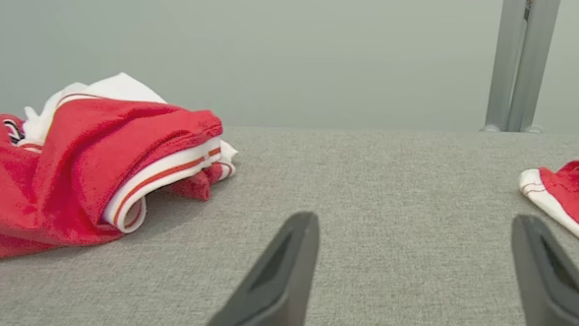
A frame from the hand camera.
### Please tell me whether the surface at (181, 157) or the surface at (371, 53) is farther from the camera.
The surface at (371, 53)

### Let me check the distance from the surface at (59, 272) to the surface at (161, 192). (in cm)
~8.0 centimetres

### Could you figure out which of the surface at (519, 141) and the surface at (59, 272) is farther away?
The surface at (519, 141)

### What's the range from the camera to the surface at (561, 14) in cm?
~60.5 centimetres

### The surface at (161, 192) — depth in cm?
~34.1 centimetres

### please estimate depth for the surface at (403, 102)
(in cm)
~70.4 centimetres

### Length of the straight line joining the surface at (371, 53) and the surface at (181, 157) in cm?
~44.2 centimetres

